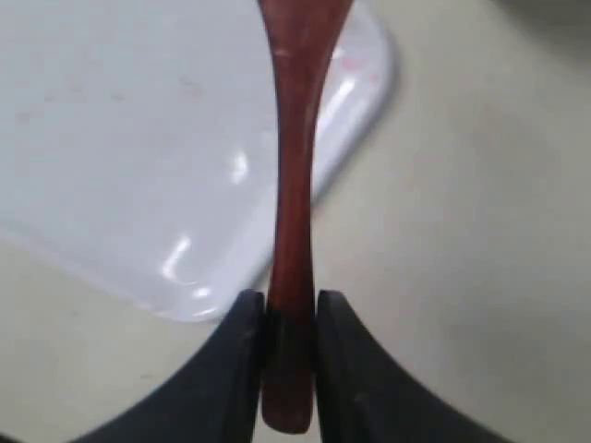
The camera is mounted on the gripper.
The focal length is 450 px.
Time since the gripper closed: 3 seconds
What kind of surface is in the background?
A plain, pale beige surface
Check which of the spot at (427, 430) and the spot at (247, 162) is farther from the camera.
spot at (247, 162)
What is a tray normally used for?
A tray is normally used for holding or carrying things such as food and dishes.
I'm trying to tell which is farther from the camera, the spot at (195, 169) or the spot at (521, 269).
spot at (521, 269)
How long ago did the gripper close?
3 seconds ago
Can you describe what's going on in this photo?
A dark gripper at the bottom of the view is holding a reddish-brown utensil by its handle. Behind it, out of focus, a shiny white tray with faint pinkish marks lies on a pale surface. A dark shape is partly visible in the top right corner.
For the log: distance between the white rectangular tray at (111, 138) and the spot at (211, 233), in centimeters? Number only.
6.7
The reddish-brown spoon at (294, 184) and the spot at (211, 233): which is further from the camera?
spot at (211, 233)
